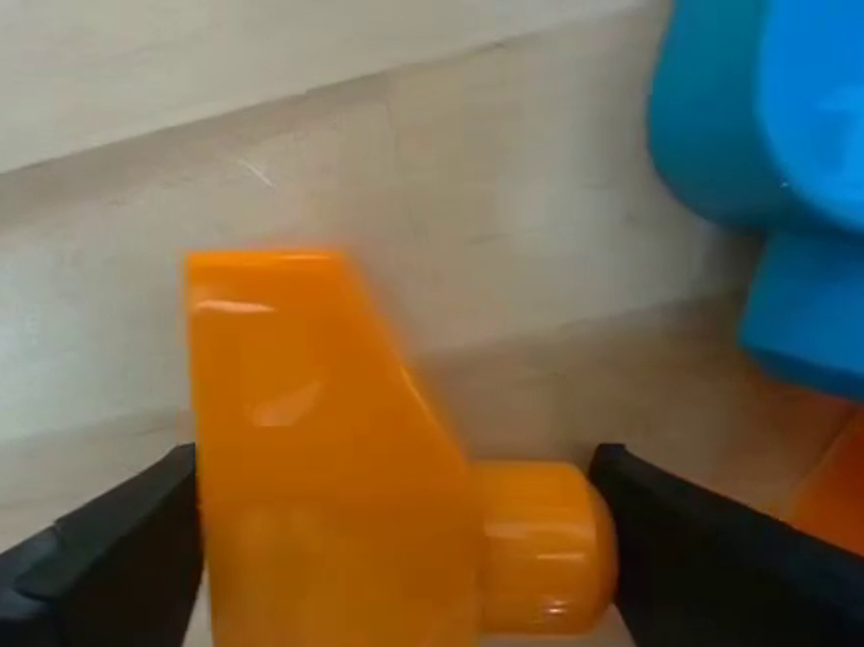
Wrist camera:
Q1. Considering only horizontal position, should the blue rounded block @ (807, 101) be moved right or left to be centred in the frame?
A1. left

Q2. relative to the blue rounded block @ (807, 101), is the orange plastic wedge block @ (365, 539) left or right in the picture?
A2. left

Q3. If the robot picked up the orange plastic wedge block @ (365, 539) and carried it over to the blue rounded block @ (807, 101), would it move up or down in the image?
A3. up

